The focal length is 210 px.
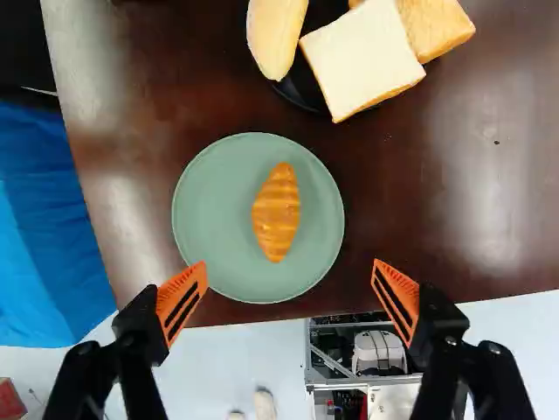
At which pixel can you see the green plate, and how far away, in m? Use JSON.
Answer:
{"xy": [210, 237], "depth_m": 0.324}

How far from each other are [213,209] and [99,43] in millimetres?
292

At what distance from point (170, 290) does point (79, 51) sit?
408 millimetres

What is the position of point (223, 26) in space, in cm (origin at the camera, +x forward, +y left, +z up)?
(27.4, 8.7, 26.4)

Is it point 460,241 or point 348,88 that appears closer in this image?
point 348,88

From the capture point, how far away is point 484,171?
0.950ft

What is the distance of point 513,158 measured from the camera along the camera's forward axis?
0.929ft

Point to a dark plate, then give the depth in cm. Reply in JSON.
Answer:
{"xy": [296, 94], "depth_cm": 28.0}

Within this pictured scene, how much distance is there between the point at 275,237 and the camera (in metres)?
0.283

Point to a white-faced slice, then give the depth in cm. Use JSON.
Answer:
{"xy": [362, 57], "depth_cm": 23.6}

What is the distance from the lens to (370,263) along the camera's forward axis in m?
0.327

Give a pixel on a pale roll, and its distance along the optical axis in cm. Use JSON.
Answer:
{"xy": [276, 35], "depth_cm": 22.5}

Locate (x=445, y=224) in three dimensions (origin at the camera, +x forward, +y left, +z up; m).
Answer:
(0.307, -0.239, -0.006)

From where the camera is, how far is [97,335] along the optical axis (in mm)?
1359

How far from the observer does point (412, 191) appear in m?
0.301

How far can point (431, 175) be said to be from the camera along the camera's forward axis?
0.295 metres

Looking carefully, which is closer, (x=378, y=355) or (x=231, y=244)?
(x=231, y=244)

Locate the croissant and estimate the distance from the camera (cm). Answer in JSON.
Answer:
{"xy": [276, 213], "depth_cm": 27.4}

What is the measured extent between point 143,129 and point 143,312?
30.7 centimetres

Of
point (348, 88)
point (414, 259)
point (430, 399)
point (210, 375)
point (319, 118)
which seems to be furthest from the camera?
point (210, 375)

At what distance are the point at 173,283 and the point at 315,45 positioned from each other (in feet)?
0.977

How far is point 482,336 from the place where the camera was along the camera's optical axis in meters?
1.137
